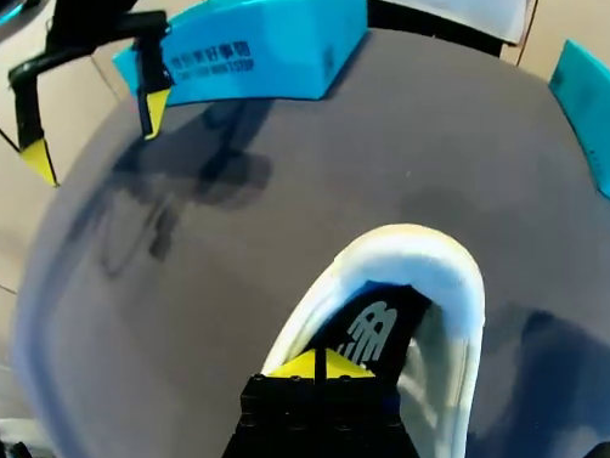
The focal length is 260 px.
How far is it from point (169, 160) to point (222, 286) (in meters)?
0.197

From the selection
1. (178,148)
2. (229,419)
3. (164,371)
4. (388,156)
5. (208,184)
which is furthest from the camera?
(178,148)

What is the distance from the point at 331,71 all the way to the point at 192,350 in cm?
34.2

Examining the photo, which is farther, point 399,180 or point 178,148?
point 178,148

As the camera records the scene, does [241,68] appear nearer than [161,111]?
No

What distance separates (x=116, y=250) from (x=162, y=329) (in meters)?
0.129

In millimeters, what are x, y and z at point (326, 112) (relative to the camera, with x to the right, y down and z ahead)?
(23, -135, 274)

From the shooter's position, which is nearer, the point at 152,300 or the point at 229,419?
the point at 229,419

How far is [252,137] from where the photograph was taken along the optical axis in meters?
0.274

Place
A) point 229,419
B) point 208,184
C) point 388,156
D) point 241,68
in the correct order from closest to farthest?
point 229,419, point 388,156, point 208,184, point 241,68

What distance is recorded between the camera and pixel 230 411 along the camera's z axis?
149 millimetres

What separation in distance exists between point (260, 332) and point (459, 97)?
1.179 feet

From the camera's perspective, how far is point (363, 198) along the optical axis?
0.211m

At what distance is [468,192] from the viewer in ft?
0.647

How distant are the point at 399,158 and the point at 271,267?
15.3 centimetres

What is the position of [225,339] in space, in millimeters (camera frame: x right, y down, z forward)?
(-62, 83, 176)

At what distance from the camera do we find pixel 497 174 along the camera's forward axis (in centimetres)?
20.1

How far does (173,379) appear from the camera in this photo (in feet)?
0.546

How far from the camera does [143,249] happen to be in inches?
9.15

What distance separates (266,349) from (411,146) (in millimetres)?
225

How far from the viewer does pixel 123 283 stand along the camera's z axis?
220mm

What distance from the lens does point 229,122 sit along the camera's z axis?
0.300 meters

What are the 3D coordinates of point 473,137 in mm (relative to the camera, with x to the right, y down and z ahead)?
(183, -107, 227)
